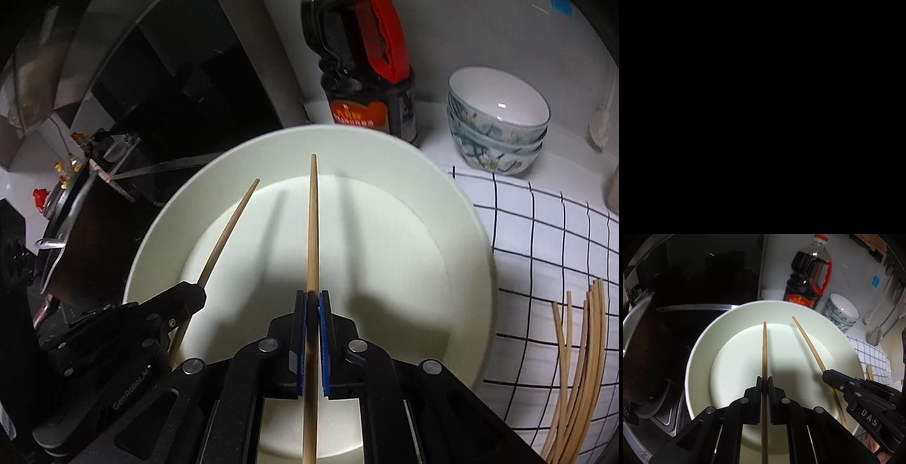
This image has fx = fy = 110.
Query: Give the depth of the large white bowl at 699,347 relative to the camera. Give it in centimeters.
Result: 13.7
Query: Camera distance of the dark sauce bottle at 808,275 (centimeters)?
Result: 18.5
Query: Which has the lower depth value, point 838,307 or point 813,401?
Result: point 813,401
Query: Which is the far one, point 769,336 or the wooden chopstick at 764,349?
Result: point 769,336
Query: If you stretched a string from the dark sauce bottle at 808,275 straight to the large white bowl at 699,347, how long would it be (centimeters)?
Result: 26.1
